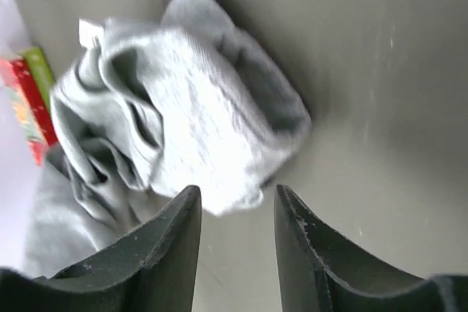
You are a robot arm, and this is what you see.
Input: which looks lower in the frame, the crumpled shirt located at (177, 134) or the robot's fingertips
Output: the robot's fingertips
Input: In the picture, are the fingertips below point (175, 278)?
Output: no
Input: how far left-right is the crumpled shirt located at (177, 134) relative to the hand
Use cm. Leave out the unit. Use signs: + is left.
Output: +4
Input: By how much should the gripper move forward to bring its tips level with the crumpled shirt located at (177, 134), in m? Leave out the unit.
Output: 0.07
